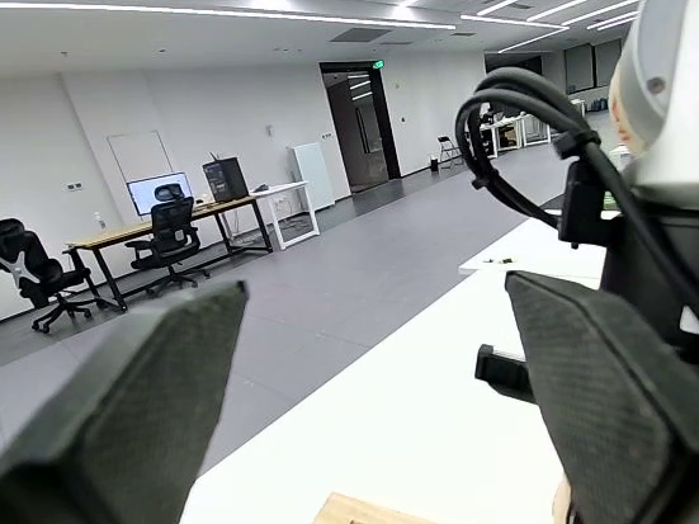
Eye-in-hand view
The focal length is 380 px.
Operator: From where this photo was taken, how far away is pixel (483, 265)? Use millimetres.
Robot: 744 mm.
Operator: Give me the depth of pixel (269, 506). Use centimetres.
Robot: Maybe 34.7 cm.
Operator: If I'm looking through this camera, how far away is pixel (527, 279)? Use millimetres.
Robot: Looks like 88 mm.
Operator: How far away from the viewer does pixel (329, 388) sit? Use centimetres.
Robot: Pixel (329, 388) sits about 48.7 cm away.
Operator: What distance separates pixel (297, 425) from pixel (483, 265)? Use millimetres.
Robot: They're about 480 mm apart.
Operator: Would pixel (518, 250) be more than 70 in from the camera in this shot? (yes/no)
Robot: no
